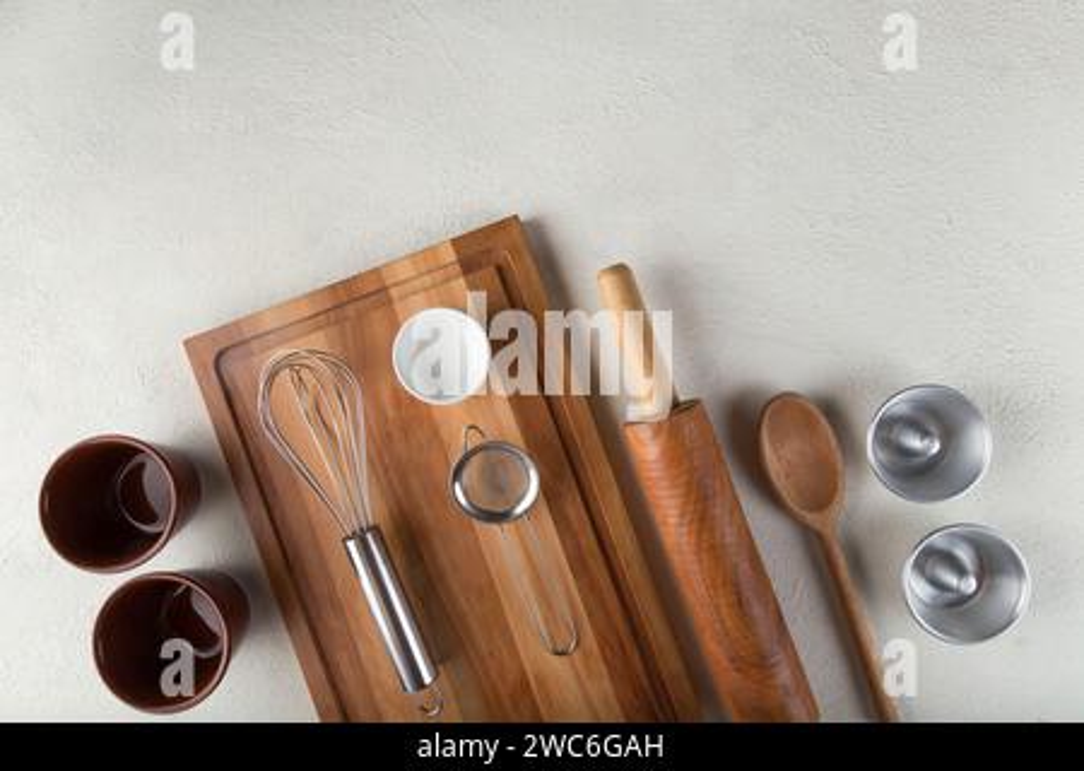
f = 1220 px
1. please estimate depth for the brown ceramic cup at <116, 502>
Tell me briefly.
Close to 79.8 cm.
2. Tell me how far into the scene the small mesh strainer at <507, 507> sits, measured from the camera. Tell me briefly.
77.8 cm.
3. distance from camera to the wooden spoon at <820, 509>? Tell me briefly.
77.5 cm, roughly.
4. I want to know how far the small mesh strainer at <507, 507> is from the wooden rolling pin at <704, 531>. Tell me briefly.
12.5 cm
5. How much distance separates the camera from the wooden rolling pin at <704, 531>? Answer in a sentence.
The camera is 75.6 cm from the wooden rolling pin at <704, 531>.
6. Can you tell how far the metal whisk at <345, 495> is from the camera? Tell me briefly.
Maybe 79.0 cm.
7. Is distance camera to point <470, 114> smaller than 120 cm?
Yes
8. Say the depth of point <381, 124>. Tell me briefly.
Roughly 81.5 cm from the viewpoint.
